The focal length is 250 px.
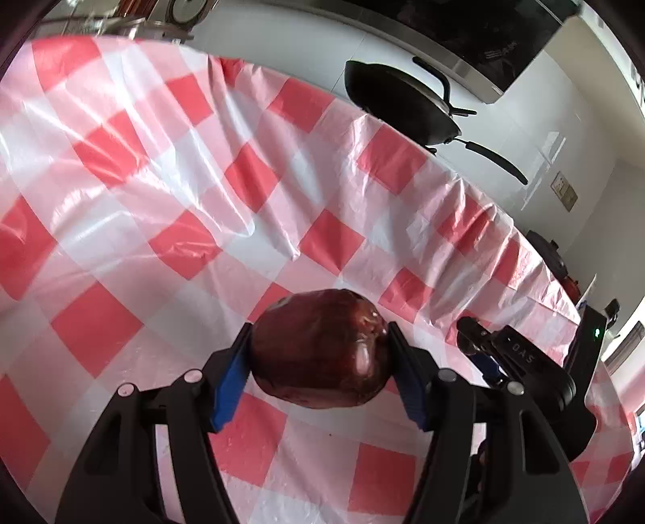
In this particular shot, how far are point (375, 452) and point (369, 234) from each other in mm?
211

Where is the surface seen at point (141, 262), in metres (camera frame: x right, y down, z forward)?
(-0.147, -0.003, 0.164)

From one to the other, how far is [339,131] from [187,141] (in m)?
0.146

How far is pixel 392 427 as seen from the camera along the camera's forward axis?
0.539 feet

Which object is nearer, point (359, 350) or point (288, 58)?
point (359, 350)

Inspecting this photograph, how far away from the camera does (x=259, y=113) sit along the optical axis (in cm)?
22.2

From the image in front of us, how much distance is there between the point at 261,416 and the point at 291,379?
0.070 m

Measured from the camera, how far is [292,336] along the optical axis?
0.093 meters

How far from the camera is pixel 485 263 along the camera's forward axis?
0.243 m

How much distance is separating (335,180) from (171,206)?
0.521ft

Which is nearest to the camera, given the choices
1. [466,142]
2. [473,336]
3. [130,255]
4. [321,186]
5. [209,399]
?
[209,399]

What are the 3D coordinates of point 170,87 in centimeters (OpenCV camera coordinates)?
(-13.7, -16.2, 15.0)

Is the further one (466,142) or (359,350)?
(466,142)

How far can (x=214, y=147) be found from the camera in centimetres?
20.7

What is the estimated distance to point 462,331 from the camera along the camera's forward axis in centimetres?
21.3

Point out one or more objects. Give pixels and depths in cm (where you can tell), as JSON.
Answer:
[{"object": "glossy dark red fruit", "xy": [321, 348], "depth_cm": 8.6}, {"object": "black pan", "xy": [399, 108], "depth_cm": 40.5}, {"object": "dark hood", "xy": [483, 23]}]

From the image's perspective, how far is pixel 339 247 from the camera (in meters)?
0.271

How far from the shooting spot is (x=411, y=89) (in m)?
0.348
